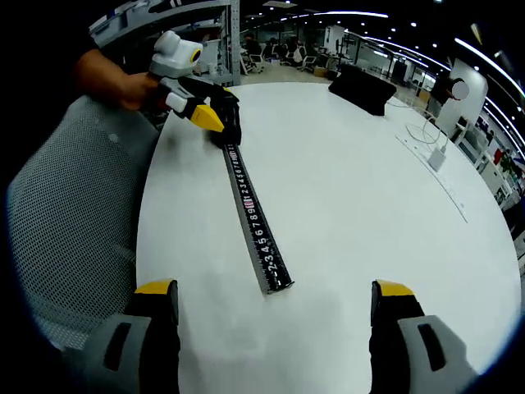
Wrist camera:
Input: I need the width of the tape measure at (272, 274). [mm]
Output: about 27 mm
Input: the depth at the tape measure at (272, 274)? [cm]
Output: about 14.7 cm
